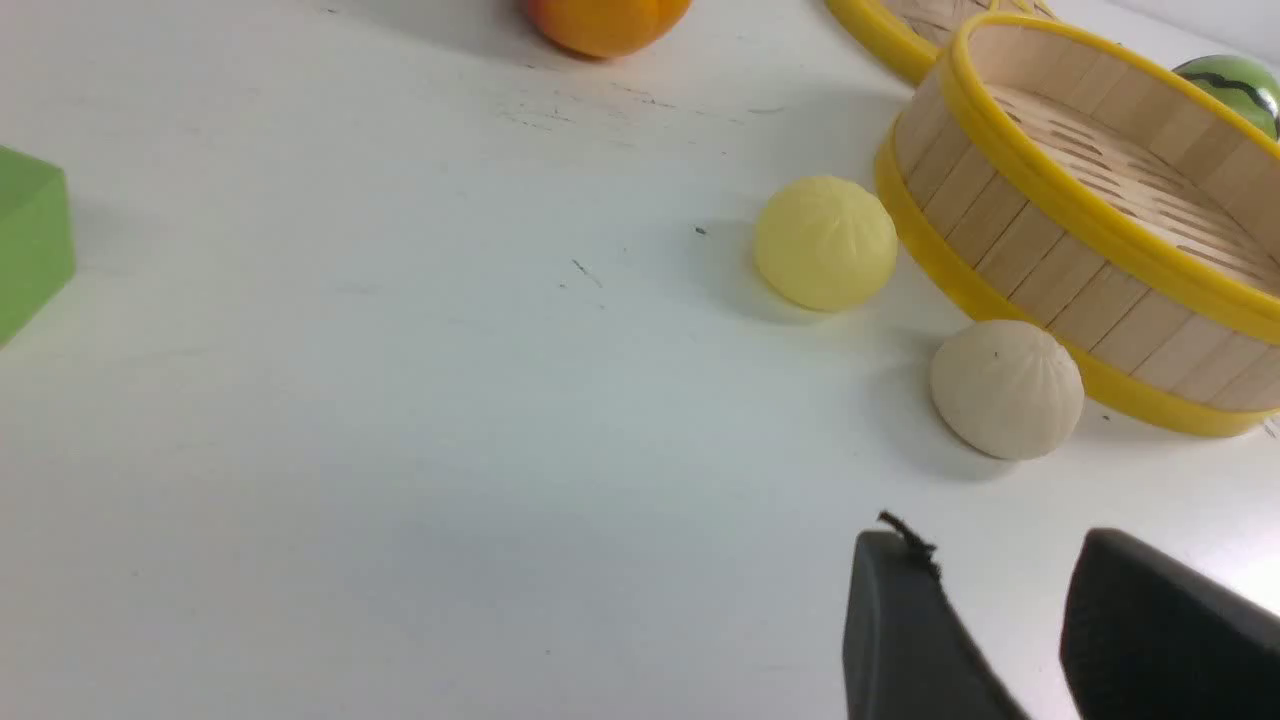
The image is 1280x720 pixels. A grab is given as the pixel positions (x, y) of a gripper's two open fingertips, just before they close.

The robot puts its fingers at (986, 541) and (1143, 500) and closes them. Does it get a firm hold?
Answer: No

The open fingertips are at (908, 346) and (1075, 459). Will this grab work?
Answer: Yes

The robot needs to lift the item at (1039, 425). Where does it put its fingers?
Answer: [[909, 339], [1075, 477]]

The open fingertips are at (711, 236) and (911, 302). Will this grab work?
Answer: Yes

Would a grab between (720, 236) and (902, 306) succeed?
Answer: Yes

